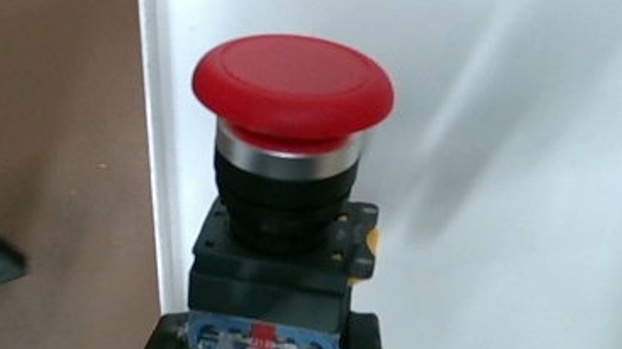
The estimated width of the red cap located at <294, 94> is 3.9 centimeters.
